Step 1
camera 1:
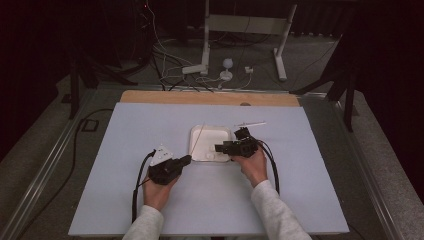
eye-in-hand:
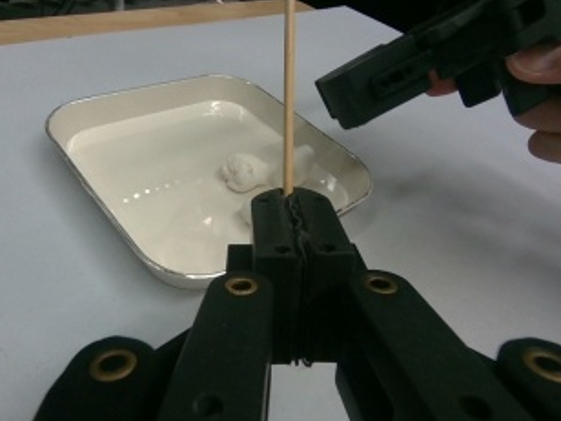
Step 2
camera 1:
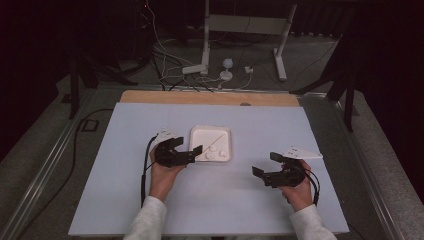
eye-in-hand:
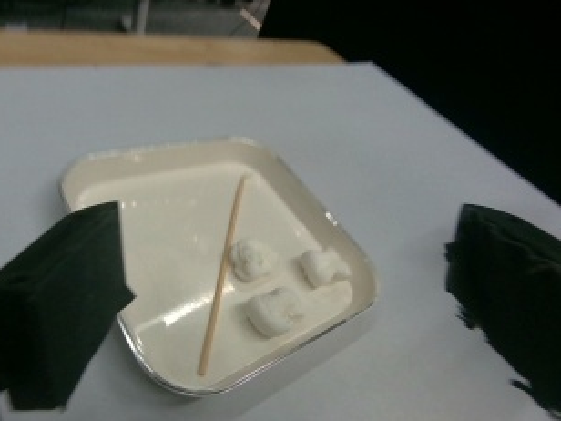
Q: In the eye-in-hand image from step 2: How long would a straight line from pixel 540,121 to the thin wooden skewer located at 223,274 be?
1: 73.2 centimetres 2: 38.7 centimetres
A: 1
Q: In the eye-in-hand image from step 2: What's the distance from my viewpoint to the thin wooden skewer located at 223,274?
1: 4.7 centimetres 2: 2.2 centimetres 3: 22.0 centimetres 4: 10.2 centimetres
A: 3
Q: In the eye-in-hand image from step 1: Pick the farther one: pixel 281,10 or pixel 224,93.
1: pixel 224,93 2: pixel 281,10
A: 2
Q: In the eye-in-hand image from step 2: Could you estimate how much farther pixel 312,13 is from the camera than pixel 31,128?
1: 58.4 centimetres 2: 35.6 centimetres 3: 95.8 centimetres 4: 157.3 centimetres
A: 3
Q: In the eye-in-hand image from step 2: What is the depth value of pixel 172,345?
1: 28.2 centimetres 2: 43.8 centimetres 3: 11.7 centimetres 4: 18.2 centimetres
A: 4
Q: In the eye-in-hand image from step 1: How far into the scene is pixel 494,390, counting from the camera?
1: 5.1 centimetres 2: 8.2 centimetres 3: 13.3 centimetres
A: 1
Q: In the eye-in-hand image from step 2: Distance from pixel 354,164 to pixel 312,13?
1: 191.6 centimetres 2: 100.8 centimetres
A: 2
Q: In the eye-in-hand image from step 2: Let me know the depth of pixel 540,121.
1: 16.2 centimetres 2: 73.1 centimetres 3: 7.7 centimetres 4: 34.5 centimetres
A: 2
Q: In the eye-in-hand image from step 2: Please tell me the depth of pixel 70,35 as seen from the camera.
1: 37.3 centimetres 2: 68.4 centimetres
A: 1
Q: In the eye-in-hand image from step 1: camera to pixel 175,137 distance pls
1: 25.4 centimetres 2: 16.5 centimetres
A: 1
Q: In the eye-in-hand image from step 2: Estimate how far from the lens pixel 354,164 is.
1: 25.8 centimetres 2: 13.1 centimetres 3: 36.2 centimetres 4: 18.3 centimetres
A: 3
